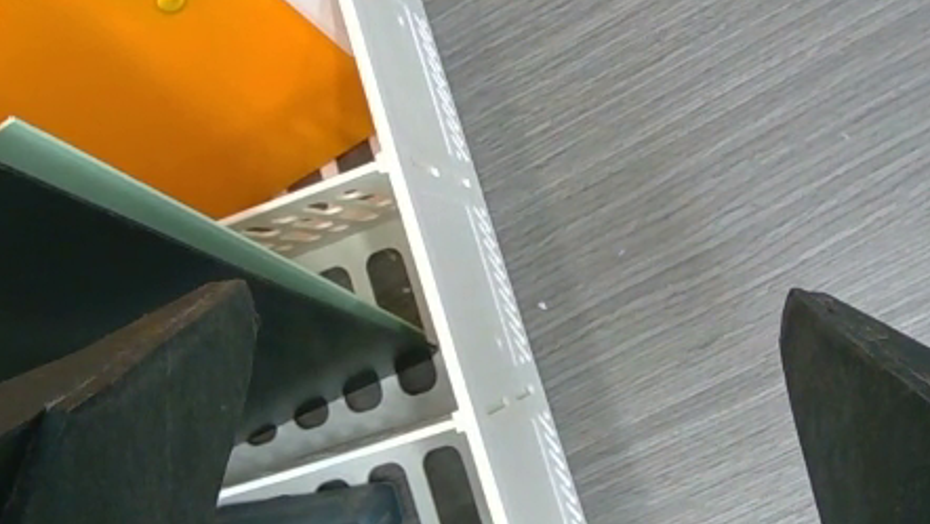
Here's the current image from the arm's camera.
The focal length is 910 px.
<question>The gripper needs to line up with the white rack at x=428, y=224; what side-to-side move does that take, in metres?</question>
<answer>Maybe 0.028 metres to the left.</answer>
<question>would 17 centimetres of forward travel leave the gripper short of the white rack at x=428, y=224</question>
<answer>no</answer>
